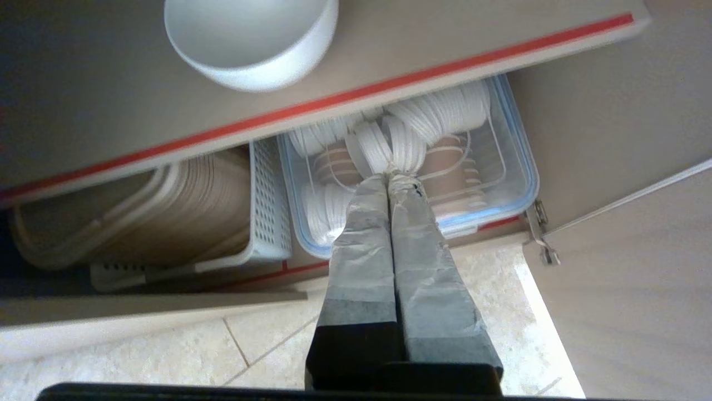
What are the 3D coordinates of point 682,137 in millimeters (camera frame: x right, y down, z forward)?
(213, -42, 226)

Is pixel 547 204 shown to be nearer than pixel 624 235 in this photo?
No

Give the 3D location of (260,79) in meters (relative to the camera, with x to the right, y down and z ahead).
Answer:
(-0.062, -0.079, 0.228)

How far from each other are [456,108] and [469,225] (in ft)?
0.536

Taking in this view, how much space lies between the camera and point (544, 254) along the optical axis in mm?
533

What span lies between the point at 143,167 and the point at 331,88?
0.170m

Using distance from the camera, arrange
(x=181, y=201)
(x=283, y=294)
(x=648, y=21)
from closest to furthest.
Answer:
1. (x=648, y=21)
2. (x=181, y=201)
3. (x=283, y=294)

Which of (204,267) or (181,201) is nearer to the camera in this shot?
(181,201)

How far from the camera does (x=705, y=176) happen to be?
0.215 meters

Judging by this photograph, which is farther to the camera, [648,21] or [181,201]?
[181,201]

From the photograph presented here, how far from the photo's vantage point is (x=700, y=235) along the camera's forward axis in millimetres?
234

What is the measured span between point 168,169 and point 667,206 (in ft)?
1.475

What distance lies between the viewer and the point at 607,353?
1.429ft

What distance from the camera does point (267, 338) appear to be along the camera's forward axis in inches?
29.16

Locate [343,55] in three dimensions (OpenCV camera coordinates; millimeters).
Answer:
(-10, -114, 273)

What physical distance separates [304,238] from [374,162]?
0.136m

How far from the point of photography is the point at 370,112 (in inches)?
19.42

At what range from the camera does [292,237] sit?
691mm

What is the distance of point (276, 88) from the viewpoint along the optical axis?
25.4cm

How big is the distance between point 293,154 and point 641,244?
40.2 centimetres

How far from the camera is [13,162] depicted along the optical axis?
0.984 feet

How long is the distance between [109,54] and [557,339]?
772mm

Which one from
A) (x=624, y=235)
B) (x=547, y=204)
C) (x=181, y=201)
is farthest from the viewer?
(x=547, y=204)
